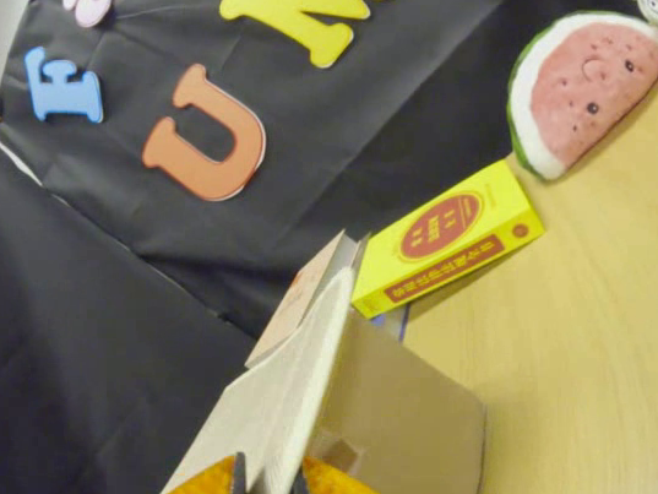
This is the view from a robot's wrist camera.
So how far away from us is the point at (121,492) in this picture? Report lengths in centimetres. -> 70.1 centimetres
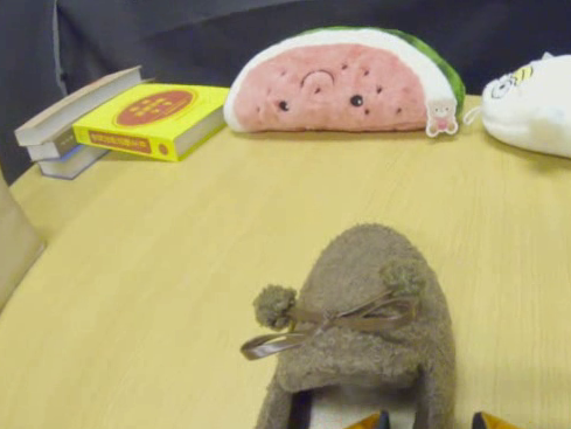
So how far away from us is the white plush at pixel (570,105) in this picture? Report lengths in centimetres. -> 27.3 centimetres
